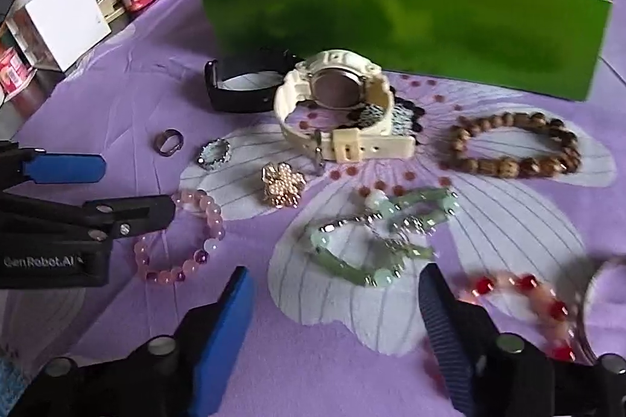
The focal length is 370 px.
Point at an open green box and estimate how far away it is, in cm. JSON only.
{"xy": [403, 27], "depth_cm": 21.2}
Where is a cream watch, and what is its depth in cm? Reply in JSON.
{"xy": [342, 112], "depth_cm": 22.7}
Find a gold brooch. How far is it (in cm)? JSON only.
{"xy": [283, 182], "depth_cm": 18.2}
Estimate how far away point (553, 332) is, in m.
0.123
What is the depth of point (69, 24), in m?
0.379
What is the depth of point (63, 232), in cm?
10.6
